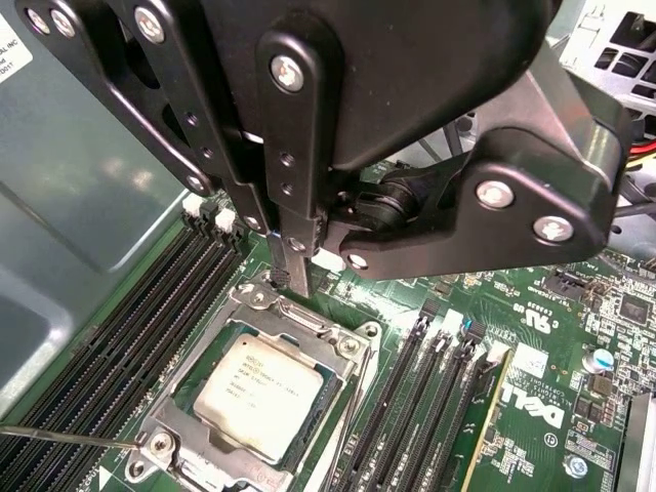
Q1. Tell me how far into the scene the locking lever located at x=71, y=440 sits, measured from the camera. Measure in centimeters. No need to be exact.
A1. I'd estimate 13 cm.

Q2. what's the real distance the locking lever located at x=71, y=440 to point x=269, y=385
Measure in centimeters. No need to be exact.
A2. It's about 7 cm.

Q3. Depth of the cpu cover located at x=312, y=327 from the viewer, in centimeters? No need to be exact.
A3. About 18 cm from the camera.

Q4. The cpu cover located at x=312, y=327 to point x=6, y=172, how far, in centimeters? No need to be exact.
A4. Close to 13 cm.

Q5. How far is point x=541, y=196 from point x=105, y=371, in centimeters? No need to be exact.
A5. I'd say 18 cm.

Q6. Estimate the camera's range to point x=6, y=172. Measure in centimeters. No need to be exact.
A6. About 13 cm.

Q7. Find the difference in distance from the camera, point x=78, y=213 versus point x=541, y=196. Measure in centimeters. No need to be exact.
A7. Just about 10 cm.

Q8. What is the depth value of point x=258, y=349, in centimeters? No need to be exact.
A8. It's about 17 cm away.

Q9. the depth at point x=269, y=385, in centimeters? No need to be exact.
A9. Its depth is about 16 cm.

